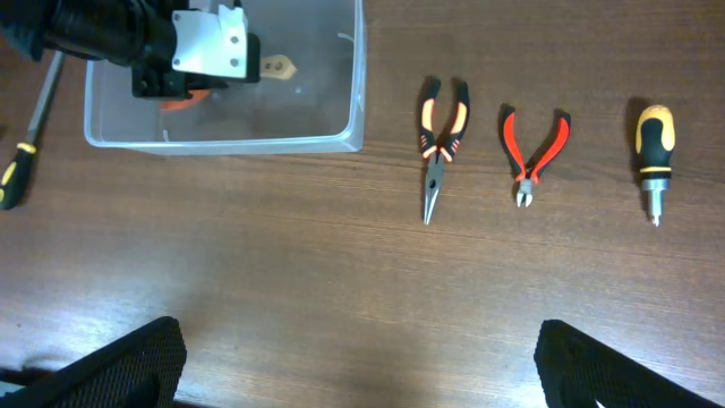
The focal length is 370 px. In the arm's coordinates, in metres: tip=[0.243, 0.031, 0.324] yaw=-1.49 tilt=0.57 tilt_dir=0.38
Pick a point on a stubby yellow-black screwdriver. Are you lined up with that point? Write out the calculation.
Stubby yellow-black screwdriver: pixel (655, 128)
Going straight down, the gripper lands at: (415, 266)
Error right in the image: about 0.241 m
Error up in the image: about 0.140 m
Image right, in the arm's axes = (cos(yaw), sin(yaw)) = (cos(-1.49), sin(-1.49)) = (0.081, -0.997)
Image up, in the arm's axes = (-sin(yaw), cos(yaw)) = (0.997, 0.081)
Move = error right * image right + error up * image up = 0.241 * (0.081, -0.997) + 0.140 * (0.997, 0.081) = (0.159, -0.229) m
Goal = tip + move = (0.243, 0.031) + (0.159, -0.229) = (0.402, -0.198) m
Distance to move = sqrt(0.159^2 + (-0.229)^2) = 0.279 m
Lined up (within 0.02 m)? 0.279 >= 0.02, so no
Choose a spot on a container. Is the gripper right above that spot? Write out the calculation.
Container: pixel (298, 115)
Going straight down, the gripper lands at: (415, 266)
Error right in the image: about -0.145 m
Error up in the image: about 0.189 m
Image right, in the arm's axes = (cos(yaw), sin(yaw)) = (cos(-1.49), sin(-1.49)) = (0.081, -0.997)
Image up, in the arm's axes = (-sin(yaw), cos(yaw)) = (0.997, 0.081)
Move = error right * image right + error up * image up = -0.145 * (0.081, -0.997) + 0.189 * (0.997, 0.081) = (0.177, 0.160) m
Goal = tip + move = (0.243, 0.031) + (0.177, 0.160) = (0.420, 0.191) m
Distance to move = sqrt(0.177^2 + 0.160^2) = 0.239 m
Lined up (within 0.02 m)? 0.239 >= 0.02, so no
